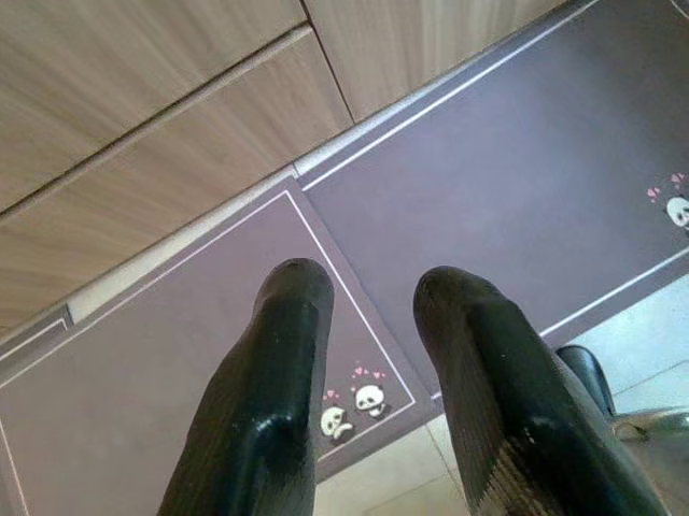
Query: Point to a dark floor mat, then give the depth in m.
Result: 517,183, 0.67 metres
